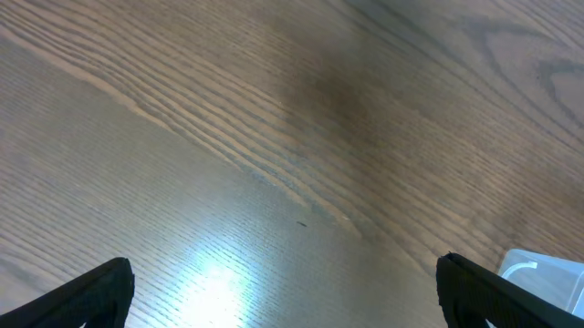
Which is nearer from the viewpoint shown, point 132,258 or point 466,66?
point 132,258

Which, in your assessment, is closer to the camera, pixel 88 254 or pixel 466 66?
pixel 88 254

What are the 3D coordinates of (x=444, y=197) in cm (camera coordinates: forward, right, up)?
(30.8, 15.7, -3.4)

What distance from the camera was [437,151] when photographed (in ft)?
1.016

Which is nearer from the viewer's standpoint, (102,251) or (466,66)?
(102,251)

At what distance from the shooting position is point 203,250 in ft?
0.963

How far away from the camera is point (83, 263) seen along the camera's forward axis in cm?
28.7

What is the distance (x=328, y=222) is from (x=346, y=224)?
18mm

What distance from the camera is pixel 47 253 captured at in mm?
286

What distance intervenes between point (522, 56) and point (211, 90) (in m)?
0.336

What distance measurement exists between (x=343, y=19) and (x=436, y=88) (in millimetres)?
123

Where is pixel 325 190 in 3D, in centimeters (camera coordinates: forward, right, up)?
(30.2, 3.1, -2.7)

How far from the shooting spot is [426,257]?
0.304 m

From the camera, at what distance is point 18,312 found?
0.062m

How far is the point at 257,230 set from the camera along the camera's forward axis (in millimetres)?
297

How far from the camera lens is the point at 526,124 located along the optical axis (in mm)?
316

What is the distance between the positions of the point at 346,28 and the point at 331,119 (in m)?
0.099
